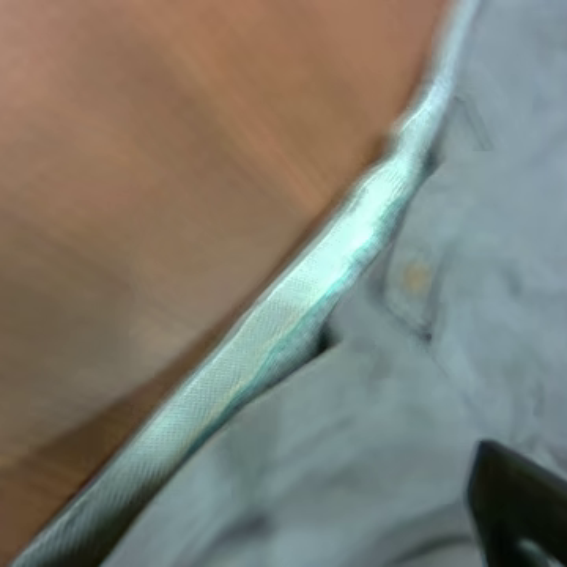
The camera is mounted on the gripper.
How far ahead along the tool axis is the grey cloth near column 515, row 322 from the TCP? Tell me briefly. Still 215 mm.
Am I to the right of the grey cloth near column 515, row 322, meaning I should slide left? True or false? False
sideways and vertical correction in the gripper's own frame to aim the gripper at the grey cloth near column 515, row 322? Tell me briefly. Go 184 mm right and 94 mm down.
